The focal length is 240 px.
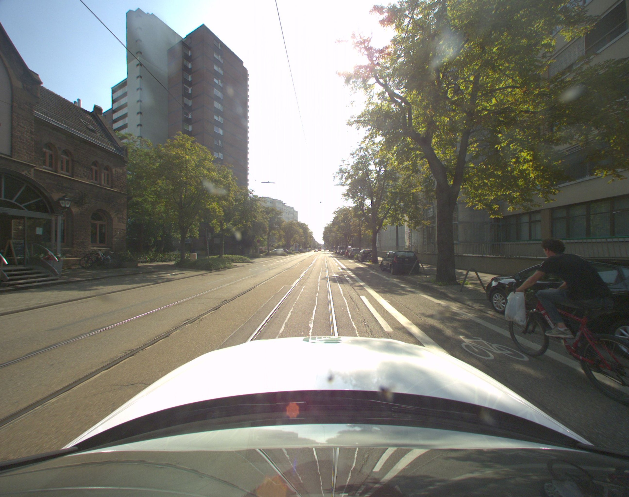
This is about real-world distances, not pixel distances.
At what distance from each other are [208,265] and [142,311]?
40.8 feet

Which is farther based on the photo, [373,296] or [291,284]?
[291,284]

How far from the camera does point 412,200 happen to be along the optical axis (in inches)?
917

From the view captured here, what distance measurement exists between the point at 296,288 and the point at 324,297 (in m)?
2.10

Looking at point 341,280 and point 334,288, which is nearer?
point 334,288

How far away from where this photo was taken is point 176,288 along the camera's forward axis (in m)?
9.62

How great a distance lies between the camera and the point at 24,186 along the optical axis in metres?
10.0

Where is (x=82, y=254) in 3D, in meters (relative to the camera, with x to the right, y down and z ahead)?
(-14.47, 0.47, 14.40)

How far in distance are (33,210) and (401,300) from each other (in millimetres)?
16115

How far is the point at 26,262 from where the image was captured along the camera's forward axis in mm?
11290

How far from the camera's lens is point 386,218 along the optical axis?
2505 centimetres

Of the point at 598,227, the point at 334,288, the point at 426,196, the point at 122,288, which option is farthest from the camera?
the point at 598,227

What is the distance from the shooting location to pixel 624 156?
6954 millimetres

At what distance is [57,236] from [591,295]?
679 inches

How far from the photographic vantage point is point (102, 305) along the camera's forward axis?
22.6 feet

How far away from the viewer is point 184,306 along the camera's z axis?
637 cm

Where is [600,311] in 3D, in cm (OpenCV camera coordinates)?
(297, 67, 249)

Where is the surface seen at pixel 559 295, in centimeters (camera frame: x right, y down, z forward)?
(293, 58, 286)

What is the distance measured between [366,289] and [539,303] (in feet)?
18.6

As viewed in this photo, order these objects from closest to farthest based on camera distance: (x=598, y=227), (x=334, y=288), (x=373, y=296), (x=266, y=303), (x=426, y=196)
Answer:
1. (x=266, y=303)
2. (x=373, y=296)
3. (x=334, y=288)
4. (x=426, y=196)
5. (x=598, y=227)

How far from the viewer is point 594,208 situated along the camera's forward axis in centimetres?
1621

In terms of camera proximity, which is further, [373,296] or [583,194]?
[583,194]

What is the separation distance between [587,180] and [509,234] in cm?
810
